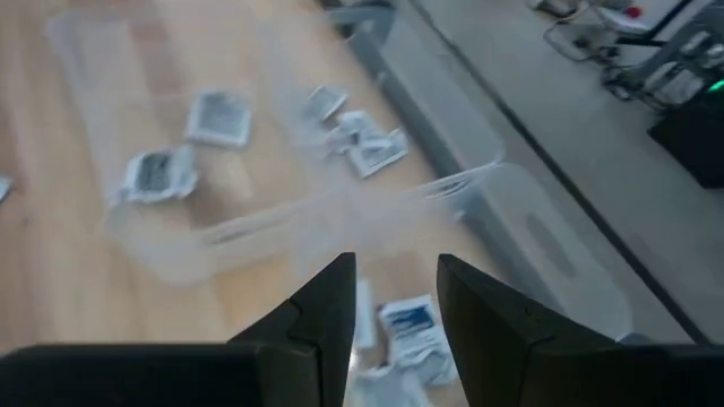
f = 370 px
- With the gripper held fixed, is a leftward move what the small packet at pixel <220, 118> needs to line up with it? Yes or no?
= No.
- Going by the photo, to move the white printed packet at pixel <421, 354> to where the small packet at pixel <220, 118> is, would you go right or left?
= left
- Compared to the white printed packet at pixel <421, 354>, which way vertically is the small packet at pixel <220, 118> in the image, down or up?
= up
